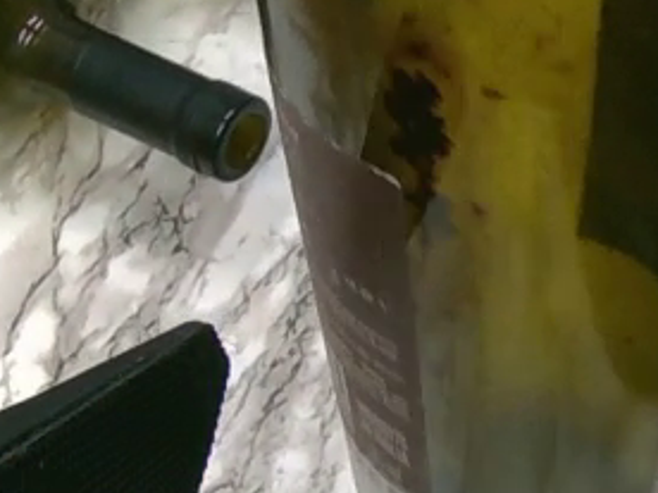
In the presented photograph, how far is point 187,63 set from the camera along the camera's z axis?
414mm

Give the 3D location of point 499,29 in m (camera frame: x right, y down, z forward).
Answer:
(0.017, -0.022, 0.103)

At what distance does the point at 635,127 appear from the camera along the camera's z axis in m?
0.108

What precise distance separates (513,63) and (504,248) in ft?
0.091

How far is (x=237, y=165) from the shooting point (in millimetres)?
341

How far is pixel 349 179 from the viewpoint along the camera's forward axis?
13.0 centimetres

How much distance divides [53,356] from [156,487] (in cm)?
24.0

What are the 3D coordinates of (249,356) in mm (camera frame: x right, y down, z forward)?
(-24, 35, 351)

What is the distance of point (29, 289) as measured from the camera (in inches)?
14.84

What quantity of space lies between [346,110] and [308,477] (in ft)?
0.736

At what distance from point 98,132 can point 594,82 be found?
32.0cm

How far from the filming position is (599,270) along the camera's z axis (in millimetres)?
126

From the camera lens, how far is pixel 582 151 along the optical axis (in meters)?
0.111

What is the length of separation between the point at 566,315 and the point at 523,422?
0.085 ft

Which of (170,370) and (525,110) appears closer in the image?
(525,110)

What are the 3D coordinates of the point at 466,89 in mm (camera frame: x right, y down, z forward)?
(15, -17, 109)

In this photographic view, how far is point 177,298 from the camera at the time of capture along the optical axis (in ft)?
1.200

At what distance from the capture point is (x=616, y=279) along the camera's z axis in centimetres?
12.7

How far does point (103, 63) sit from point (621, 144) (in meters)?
0.260
